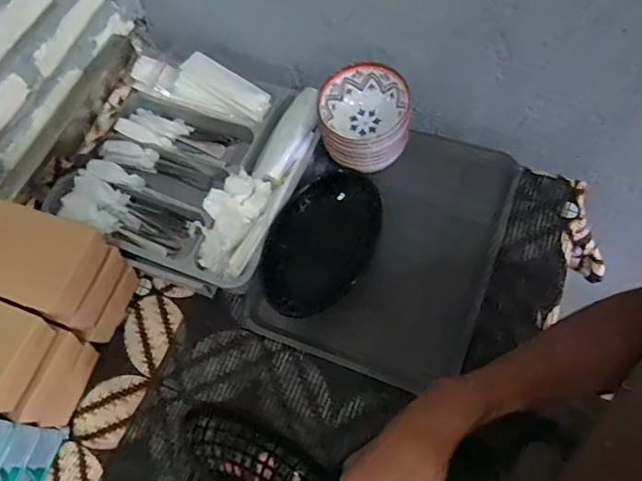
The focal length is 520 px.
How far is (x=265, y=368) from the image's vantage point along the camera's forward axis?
65.9 cm

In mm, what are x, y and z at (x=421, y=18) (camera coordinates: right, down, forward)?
(131, -291, 677)

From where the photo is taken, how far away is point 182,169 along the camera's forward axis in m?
0.778

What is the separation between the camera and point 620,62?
25.14 inches

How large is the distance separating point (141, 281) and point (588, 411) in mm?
568

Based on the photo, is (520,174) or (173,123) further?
(173,123)

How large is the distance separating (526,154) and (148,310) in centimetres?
62.8

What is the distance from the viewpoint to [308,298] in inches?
26.72

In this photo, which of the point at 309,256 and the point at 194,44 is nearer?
the point at 309,256

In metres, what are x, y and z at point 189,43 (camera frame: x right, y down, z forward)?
(-0.223, -0.336, 0.876)

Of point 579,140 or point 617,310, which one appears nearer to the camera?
point 617,310

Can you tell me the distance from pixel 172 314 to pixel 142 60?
0.396 metres

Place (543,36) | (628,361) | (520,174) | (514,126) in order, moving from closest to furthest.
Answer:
(628,361), (543,36), (520,174), (514,126)

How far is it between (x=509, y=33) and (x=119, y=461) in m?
0.708

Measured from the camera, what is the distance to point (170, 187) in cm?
78.3

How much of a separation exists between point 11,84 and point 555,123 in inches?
29.86

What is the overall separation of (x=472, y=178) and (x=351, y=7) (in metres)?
0.296

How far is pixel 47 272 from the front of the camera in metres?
0.591

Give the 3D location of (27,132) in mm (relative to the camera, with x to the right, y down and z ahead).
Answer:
(-419, -154, 735)

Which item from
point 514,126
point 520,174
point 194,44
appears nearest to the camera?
point 520,174

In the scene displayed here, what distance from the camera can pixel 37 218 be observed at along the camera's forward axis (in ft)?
2.025

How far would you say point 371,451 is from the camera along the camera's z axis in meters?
0.409

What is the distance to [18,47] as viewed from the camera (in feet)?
2.226
